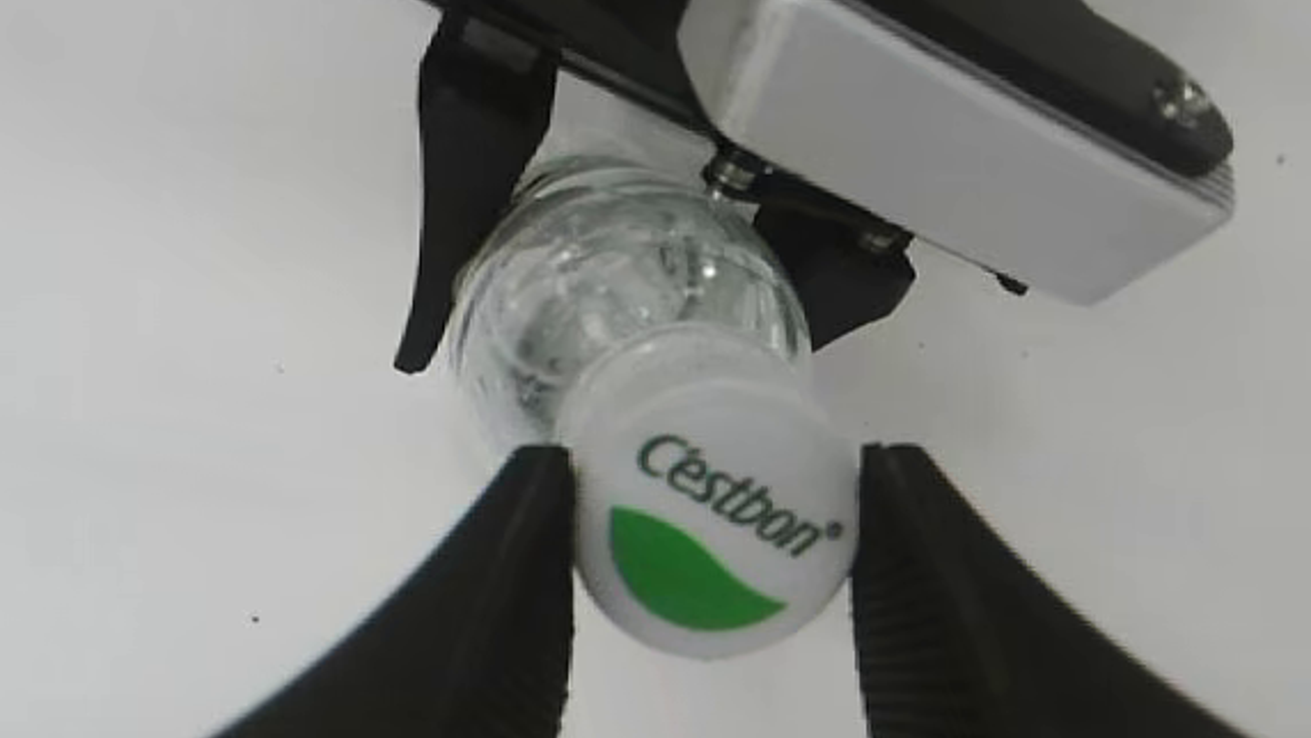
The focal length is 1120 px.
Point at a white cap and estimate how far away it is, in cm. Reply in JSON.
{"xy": [716, 477], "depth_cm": 11.1}
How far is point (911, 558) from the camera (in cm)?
9.5
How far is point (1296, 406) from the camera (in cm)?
33.0
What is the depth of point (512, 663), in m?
0.090
